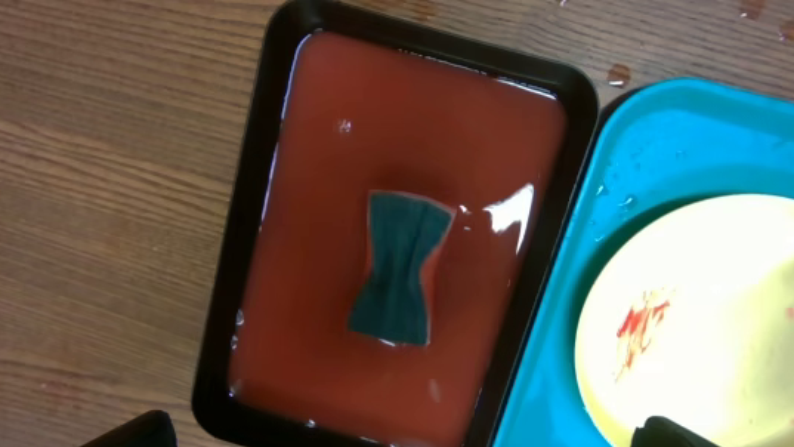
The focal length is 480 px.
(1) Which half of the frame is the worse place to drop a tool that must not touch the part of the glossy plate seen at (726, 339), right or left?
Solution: right
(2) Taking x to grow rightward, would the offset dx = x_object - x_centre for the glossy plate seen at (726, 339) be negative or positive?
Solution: positive
